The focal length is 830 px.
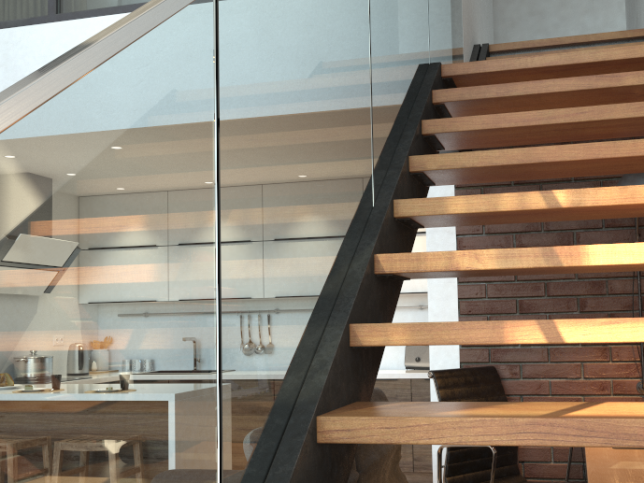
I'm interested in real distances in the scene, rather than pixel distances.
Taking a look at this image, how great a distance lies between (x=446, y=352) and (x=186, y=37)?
3.30 m

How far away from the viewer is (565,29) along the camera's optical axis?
8292 mm

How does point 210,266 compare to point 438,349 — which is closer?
point 210,266

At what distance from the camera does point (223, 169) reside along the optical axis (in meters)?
1.32

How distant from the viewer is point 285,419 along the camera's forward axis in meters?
1.53

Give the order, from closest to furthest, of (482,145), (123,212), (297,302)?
(123,212)
(297,302)
(482,145)

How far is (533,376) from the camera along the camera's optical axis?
13.6 ft

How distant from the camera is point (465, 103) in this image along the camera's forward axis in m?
3.11

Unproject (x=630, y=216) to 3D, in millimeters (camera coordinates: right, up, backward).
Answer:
(904, 74, -2398)

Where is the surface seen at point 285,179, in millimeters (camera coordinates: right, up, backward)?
(-69, 118, -1596)

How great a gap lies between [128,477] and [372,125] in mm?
1515

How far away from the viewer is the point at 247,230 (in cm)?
140

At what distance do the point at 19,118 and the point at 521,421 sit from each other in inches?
39.6

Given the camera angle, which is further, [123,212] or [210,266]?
[210,266]

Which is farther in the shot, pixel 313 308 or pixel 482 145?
pixel 482 145

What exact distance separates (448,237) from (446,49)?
1.00m

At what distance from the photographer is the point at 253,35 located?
4.83 ft

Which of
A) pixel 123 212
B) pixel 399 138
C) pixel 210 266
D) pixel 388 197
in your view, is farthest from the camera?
pixel 399 138

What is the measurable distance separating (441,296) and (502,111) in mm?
1346

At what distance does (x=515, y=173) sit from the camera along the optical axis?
8.68 feet

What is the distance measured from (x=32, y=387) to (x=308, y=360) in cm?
89

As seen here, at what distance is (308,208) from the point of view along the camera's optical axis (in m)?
1.73

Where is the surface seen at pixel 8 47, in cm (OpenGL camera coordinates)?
(-194, 120, -525)
